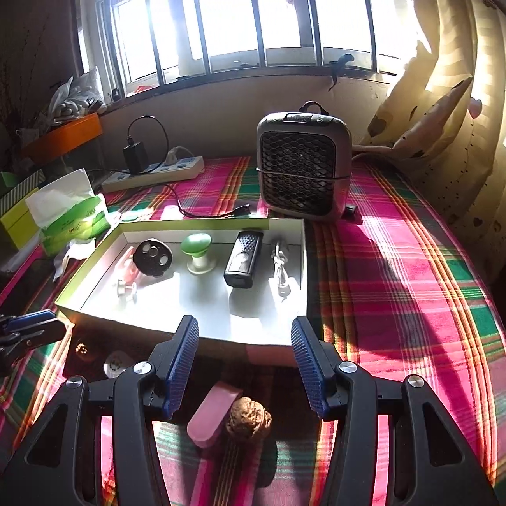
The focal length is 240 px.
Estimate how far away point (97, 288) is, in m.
0.252
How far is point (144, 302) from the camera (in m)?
0.230
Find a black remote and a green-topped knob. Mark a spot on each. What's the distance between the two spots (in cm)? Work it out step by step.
Black remote: pixel (247, 248), depth ~ 23.8 cm
Green-topped knob: pixel (195, 245), depth ~ 24.1 cm
Offset across the image ~ 5.3 cm
Depth offset = 24.1 - 23.8 = 0.3 cm
Total distance = sqrt(offset across the image**2 + depth offset**2) = sqrt(5.3**2 + 0.3**2) = 5.3 cm
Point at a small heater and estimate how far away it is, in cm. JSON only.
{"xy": [303, 150], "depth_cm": 23.9}
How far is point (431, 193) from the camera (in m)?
0.502
